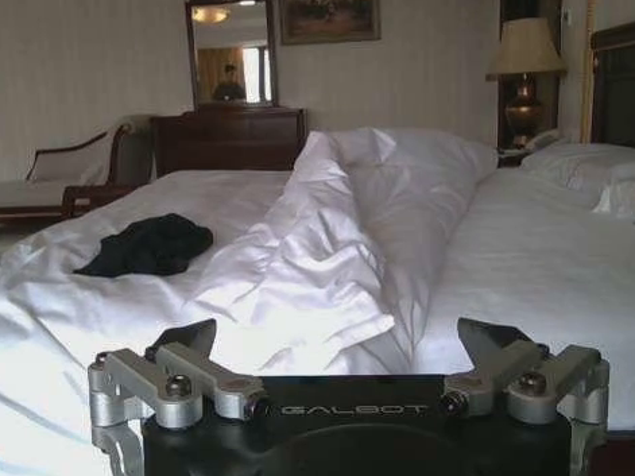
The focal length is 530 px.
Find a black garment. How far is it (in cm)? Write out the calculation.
Position in the image: (159, 244)
Edges: (89, 263), (211, 234)
Size in the image = sqrt((211 - 89)^2 + (263 - 234)^2) = 125 px
Actual size ≈ 27.8 cm
Depth = focal length * actual size / size in the image = 530 * 27.8 / 125 = 117.9 cm
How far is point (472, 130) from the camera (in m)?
4.317
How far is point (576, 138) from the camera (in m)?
2.879
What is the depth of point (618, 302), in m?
0.914
